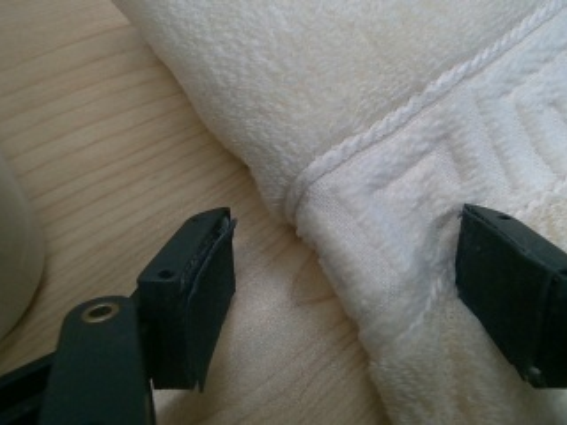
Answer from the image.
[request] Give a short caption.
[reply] Gripper reaching for a cream towel
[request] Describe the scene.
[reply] A cream-white towel with a woven band lies on a light wood-grain surface. Two dark gripper fingers reach in from the bottom and right, one of them over the towel. Part of a pale, rounded object shows at the left edge.
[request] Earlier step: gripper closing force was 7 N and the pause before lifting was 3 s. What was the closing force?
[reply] The closing force was 7 N.
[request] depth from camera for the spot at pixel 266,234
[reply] 0.120 meters.
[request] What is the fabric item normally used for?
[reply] It is normally used for drying or wiping things.
